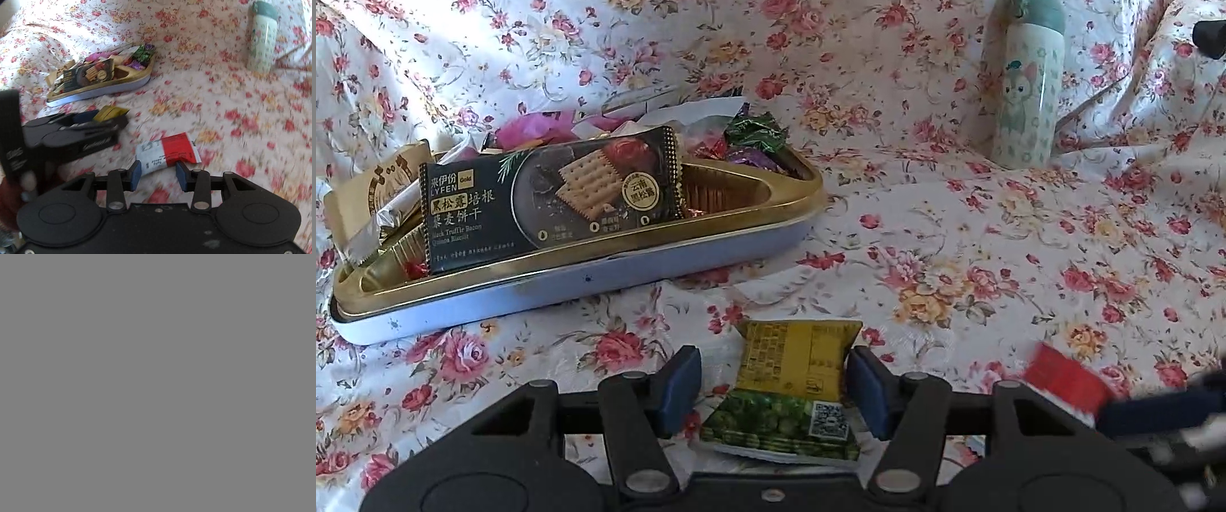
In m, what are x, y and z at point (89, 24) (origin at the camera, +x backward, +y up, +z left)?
(-0.315, 0.313, 0.212)

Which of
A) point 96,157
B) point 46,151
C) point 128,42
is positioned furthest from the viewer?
point 128,42

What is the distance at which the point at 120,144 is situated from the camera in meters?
0.206

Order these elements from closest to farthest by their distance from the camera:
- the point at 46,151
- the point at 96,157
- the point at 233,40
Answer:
the point at 46,151 → the point at 96,157 → the point at 233,40

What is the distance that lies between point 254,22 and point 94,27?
439 millimetres

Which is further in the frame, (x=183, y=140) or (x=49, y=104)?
(x=49, y=104)

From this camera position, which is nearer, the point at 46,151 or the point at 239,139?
the point at 46,151

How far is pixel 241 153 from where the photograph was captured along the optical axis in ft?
0.537

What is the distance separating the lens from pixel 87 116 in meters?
0.221

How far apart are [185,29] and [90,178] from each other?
0.398 metres

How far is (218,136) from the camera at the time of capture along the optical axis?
186mm

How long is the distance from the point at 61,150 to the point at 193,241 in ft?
0.394

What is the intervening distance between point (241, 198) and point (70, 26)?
554mm

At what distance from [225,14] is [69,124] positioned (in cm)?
41.6

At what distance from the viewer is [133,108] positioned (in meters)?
0.249

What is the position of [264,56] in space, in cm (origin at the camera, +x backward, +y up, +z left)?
(-24.3, 16.7, -24.1)

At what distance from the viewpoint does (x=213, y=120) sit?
0.675ft

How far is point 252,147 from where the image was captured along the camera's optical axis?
0.165 meters

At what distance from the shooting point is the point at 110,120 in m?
0.196

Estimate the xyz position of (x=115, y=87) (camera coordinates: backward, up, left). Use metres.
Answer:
(-0.265, 0.080, 0.086)

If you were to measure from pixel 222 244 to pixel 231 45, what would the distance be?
0.432m

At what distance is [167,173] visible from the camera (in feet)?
0.526

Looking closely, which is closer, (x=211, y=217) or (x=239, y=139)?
(x=211, y=217)
